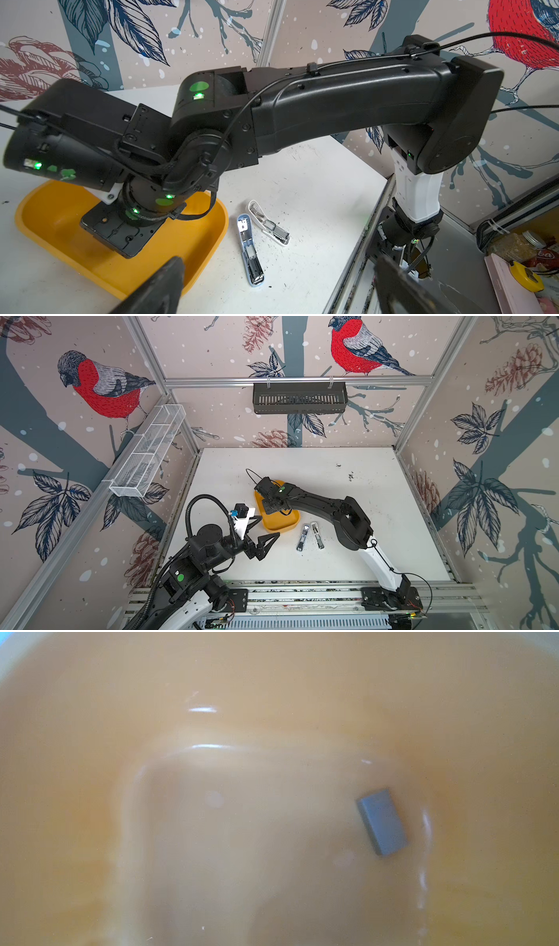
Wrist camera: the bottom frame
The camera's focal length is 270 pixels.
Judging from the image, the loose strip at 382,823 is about 3 centimetres long.
